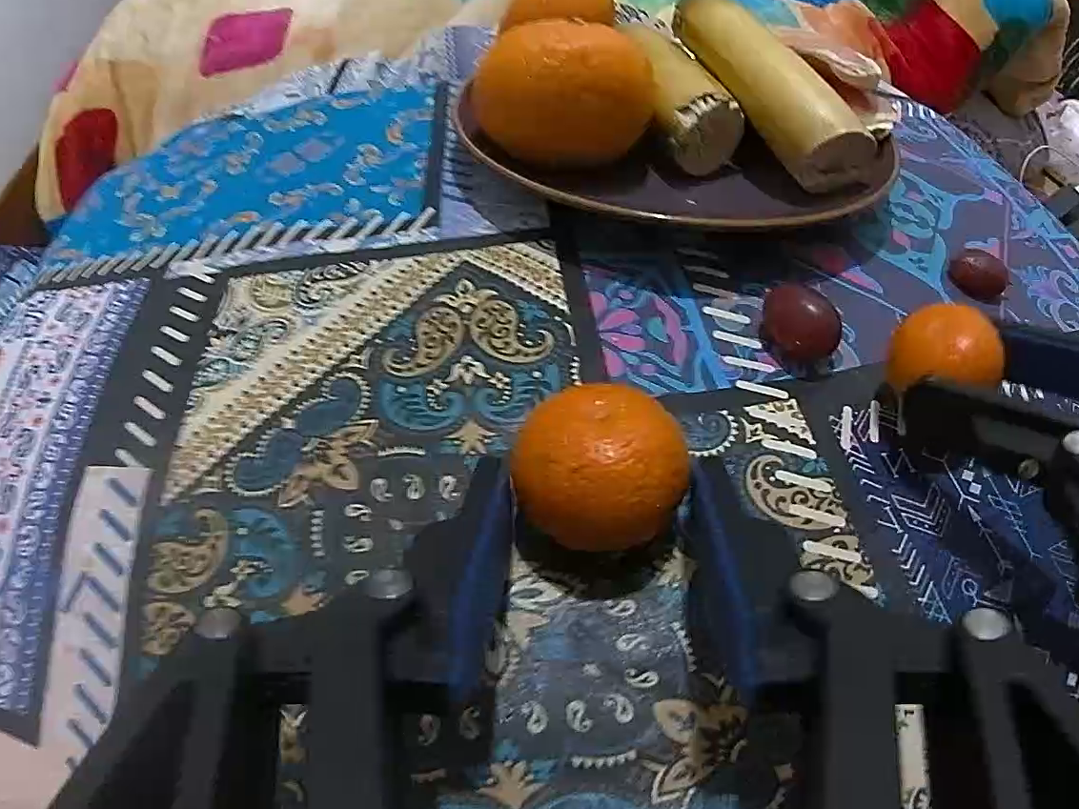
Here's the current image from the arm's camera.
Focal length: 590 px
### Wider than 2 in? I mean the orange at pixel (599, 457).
no

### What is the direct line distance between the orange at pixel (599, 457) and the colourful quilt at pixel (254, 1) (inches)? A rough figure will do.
24 in

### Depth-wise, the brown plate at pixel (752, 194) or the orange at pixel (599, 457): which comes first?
the orange

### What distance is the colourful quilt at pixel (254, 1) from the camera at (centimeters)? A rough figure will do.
45 cm

